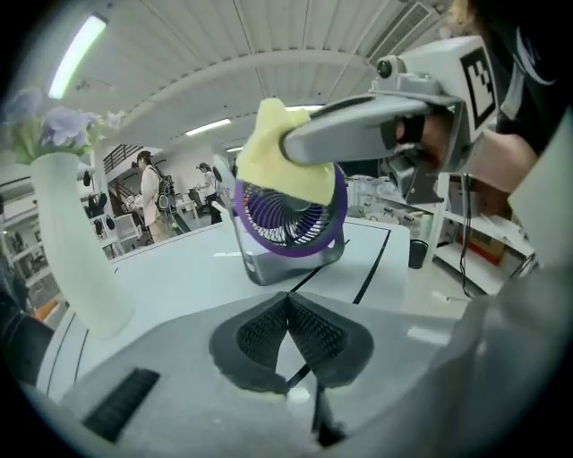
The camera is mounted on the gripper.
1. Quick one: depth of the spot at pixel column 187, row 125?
266.8 centimetres
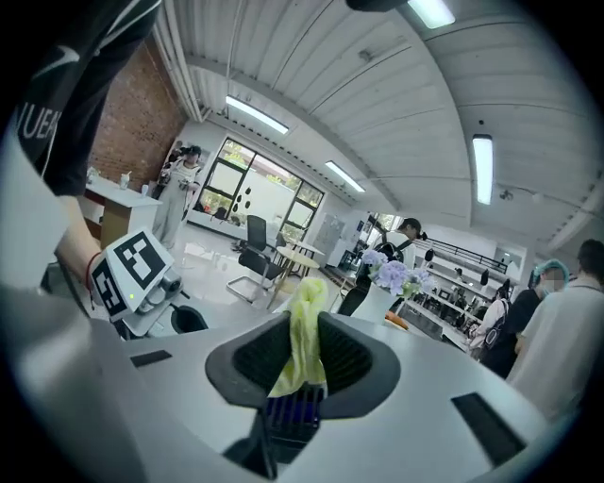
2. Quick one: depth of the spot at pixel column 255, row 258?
182.4 centimetres
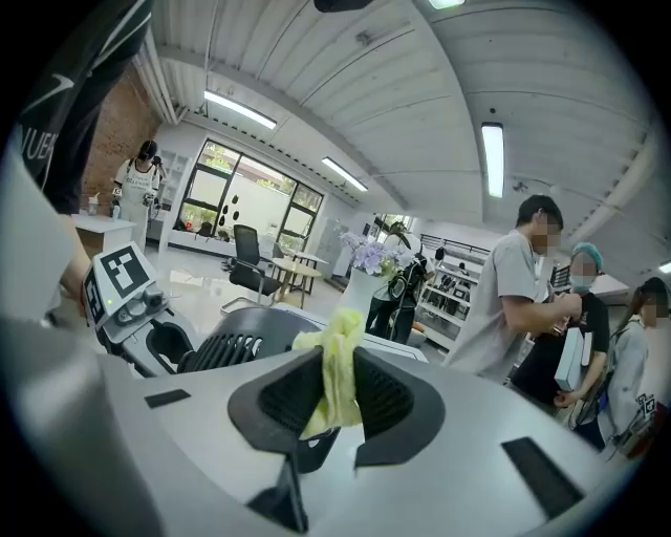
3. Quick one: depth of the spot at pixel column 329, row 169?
352.0 centimetres
